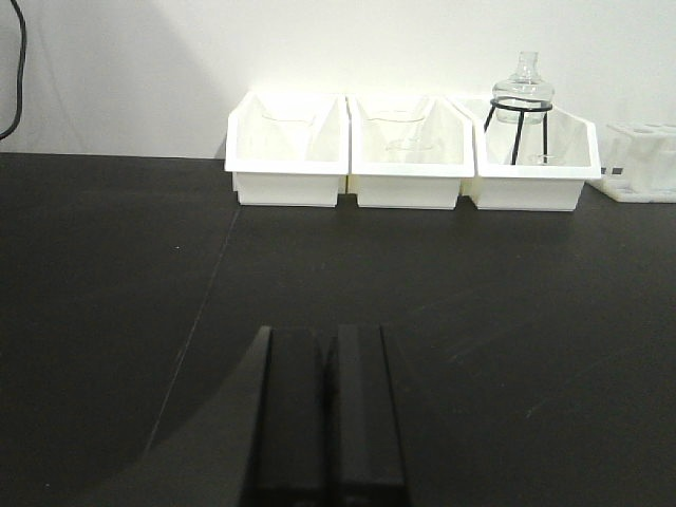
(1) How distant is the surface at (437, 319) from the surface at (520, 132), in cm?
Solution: The distance is about 33.8 centimeters.
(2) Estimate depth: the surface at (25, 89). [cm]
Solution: 82.5 centimeters from the camera.
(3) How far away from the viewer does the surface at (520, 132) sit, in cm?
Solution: That's 67.6 centimeters.
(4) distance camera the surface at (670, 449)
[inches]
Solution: It's roughly 12.9 inches from the lens.
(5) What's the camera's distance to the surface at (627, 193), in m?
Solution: Roughly 0.740 meters from the viewpoint.
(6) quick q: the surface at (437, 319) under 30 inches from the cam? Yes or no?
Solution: Yes
